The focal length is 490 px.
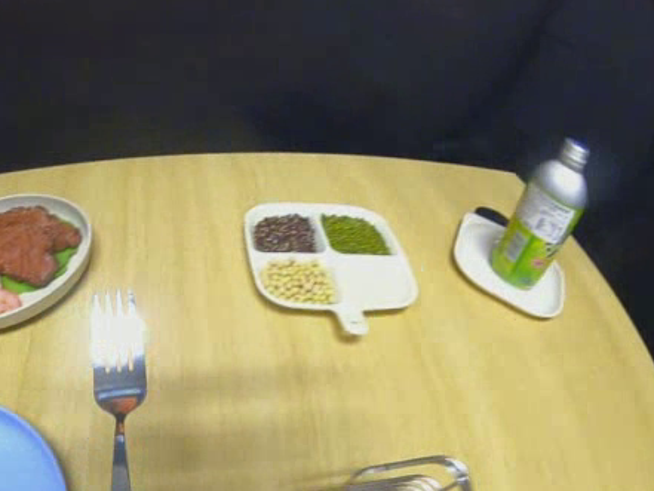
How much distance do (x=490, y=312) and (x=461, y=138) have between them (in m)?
0.432

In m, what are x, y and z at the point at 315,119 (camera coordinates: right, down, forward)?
(-0.002, -0.213, 0.709)

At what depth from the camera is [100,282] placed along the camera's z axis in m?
0.407

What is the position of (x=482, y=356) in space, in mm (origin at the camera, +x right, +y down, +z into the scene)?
(141, 96, 403)

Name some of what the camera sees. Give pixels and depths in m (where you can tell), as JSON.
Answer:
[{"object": "fork", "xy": [119, 414]}, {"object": "round wooden table", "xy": [232, 414], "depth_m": 0.318}, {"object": "green bottle", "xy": [540, 218]}]

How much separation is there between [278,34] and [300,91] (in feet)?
0.335

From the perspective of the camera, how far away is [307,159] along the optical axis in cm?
64.6

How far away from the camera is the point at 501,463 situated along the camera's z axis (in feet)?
1.053

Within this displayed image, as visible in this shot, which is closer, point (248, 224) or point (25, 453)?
point (25, 453)

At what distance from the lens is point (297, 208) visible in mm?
517

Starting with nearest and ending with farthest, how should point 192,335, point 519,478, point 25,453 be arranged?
point 25,453 < point 519,478 < point 192,335

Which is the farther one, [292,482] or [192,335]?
[192,335]

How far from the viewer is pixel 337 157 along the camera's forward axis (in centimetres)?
66.1

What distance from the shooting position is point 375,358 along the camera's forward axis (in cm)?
38.1

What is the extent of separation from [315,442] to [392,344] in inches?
4.76

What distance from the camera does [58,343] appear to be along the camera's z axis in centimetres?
34.2

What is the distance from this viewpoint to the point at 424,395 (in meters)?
0.360

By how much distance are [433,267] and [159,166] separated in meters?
0.356
